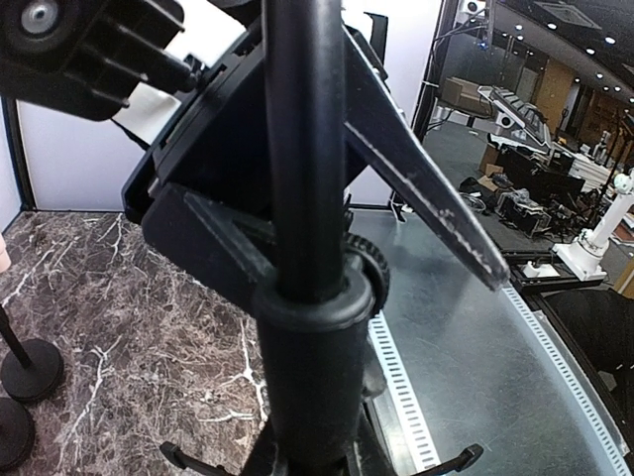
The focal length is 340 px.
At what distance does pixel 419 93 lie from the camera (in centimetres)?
73.5

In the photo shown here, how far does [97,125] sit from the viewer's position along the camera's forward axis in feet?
2.170

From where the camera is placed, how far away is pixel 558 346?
56.0 centimetres

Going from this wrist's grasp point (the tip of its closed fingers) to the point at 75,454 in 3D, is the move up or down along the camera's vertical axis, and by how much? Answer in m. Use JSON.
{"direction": "down", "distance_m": 0.210}

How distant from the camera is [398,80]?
71.2 cm

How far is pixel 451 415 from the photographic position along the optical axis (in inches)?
16.79

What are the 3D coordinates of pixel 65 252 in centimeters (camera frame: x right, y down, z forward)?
(-49.7, 2.6, 57.4)

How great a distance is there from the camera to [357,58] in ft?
0.239

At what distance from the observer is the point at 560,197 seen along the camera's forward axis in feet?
9.915

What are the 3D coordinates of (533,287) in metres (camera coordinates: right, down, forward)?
(0.545, 0.115, 0.696)

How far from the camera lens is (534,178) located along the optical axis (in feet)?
9.418

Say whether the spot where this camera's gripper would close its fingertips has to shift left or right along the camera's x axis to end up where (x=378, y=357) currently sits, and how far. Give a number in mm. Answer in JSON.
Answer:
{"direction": "right", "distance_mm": 106}

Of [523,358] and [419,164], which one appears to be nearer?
[419,164]

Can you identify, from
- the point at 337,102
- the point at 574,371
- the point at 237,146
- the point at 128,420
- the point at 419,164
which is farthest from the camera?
the point at 574,371

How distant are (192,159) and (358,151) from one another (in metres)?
0.048

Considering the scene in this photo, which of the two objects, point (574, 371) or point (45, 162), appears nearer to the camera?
point (574, 371)

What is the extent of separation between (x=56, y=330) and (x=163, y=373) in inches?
8.07

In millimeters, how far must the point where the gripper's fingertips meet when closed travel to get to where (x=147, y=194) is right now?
95

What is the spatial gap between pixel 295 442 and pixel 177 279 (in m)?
0.571

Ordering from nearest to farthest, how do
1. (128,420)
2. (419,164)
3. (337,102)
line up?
(337,102) < (419,164) < (128,420)

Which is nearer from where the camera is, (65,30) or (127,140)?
(65,30)

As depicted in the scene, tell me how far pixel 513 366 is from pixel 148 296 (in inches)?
25.99

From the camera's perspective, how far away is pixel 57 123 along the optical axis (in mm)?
634

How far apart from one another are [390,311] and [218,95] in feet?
1.833

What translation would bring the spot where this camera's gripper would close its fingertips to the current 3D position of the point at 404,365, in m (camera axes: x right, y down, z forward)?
(0.149, 0.144, 0.405)

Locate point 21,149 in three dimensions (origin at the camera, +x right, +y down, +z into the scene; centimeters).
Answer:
(-73.0, -23.0, 62.7)

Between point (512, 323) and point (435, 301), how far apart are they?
0.183 m
